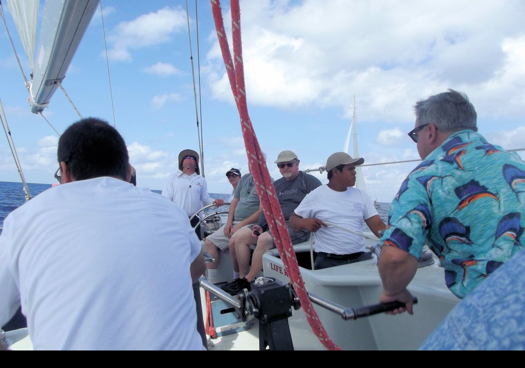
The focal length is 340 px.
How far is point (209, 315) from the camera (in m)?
2.758
